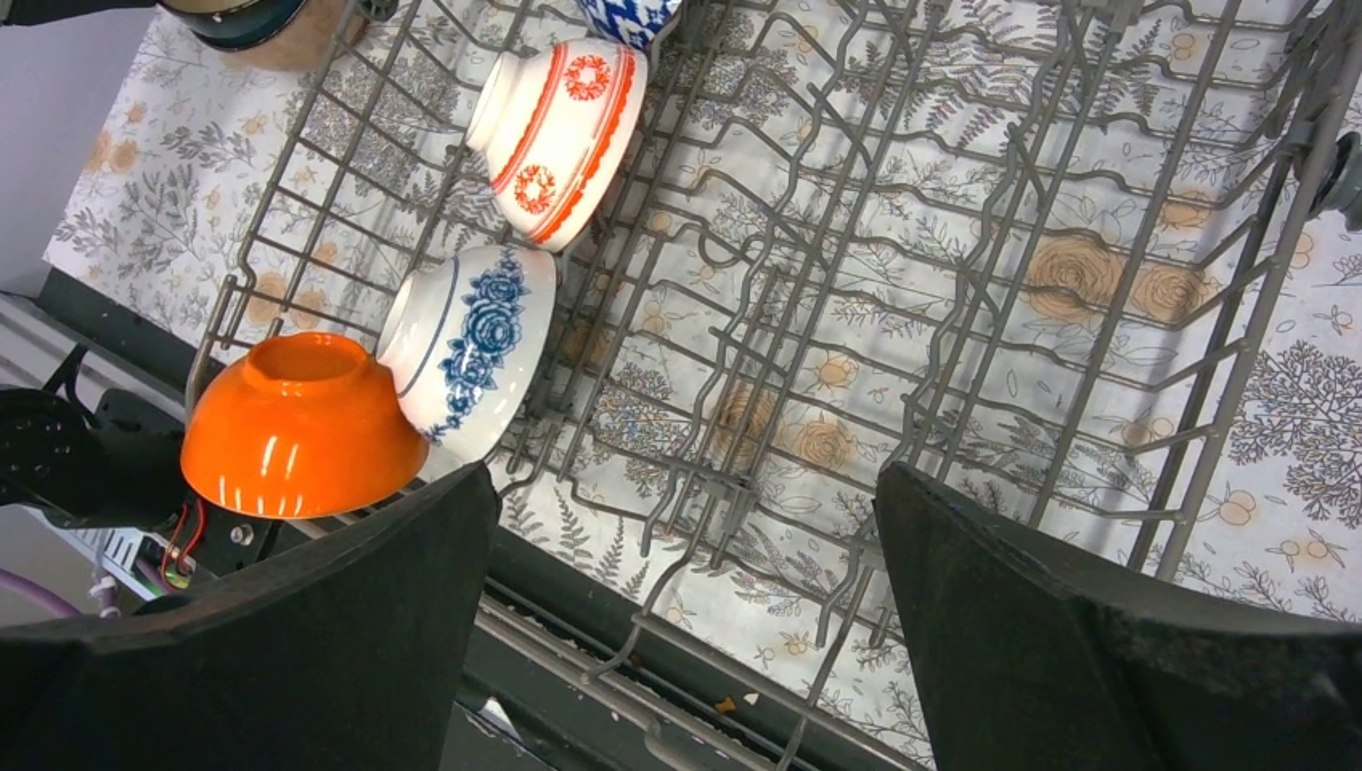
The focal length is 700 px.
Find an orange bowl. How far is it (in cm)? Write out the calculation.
Location: (304, 448)
Opposite edges: (250, 352), (333, 515)
Size in pixels = sqrt((333 - 250)**2 + (515 - 352)**2) = 183 px
True size ~ 9.0 cm
Depth = focal length * true size / size in pixels = 700 * 9.0 / 183 = 34.4 cm
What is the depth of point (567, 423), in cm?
39.3
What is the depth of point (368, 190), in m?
0.472
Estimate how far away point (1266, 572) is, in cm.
28.3
